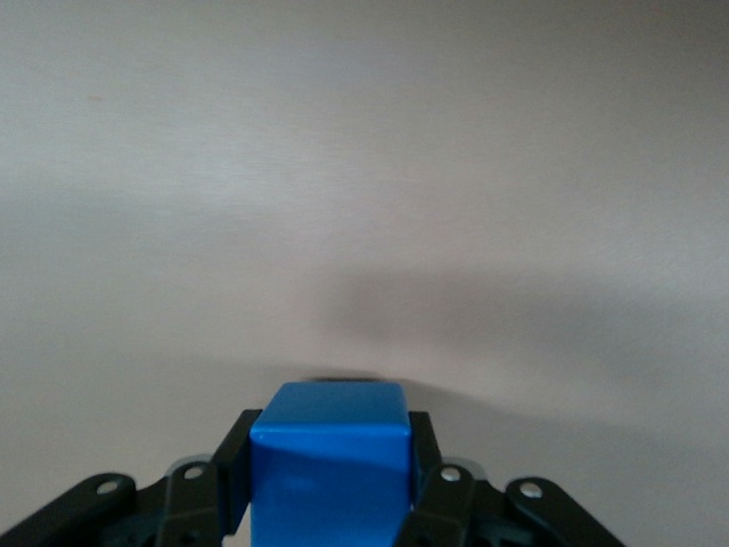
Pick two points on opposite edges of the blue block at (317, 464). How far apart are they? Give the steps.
Real span: about 4.6 cm
Edge pixels: (252, 464), (409, 464)
Span in the image = 409 - 252 = 157 px
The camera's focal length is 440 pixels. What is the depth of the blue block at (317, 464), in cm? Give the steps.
Distance = focal length * real span / span in the image = 440 * 4.6 / 157 = 12.9 cm
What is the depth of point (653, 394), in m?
0.179
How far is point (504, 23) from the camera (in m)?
0.171
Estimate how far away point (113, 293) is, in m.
0.193
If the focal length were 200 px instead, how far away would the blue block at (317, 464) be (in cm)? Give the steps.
Distance = focal length * real span / span in the image = 200 * 4.6 / 157 = 5.9 cm
